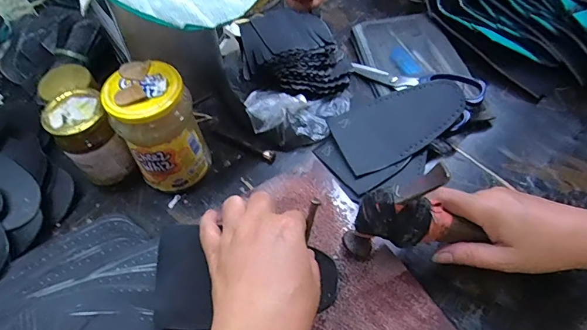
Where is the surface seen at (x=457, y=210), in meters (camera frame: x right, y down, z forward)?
(0.143, 0.040, 0.349)

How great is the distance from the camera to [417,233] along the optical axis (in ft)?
1.112

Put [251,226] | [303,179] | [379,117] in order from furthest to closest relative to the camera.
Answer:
[379,117] → [303,179] → [251,226]

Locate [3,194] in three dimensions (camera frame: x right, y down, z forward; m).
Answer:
(-0.305, 0.031, 0.422)

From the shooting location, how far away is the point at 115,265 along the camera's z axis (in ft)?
1.197

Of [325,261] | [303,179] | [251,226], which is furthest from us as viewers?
[303,179]

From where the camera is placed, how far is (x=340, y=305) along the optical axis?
1.178 ft

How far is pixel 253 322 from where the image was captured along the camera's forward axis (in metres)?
0.237

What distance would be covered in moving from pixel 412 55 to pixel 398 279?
1.057 ft

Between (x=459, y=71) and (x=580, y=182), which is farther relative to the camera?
(x=459, y=71)

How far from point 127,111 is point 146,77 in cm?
4.2

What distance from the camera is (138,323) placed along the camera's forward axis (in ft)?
1.109

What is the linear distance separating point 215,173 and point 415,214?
0.237 meters

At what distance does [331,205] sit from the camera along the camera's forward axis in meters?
0.417

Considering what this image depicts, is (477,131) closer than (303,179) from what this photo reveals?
No

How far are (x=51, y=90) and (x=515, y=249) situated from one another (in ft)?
1.558

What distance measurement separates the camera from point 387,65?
1.811 ft

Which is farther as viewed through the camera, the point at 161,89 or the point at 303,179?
the point at 303,179

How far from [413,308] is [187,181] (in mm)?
262

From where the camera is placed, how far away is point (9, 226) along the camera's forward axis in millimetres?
415

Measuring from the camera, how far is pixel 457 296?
378 mm

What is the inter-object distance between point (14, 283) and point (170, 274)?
0.164 meters

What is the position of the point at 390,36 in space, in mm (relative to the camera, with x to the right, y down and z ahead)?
(138, -184, 573)
